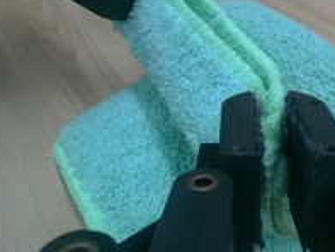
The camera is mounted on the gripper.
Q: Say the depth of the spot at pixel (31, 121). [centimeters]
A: 22.2 centimeters.
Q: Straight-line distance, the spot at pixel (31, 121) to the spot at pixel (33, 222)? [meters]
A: 0.064 meters.
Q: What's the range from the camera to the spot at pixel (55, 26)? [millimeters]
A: 282 millimeters.
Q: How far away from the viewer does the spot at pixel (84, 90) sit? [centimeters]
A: 22.7 centimeters.
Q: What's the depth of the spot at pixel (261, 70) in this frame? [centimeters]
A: 10.9 centimeters.
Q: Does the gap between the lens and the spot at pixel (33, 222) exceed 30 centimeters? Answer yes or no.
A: No.
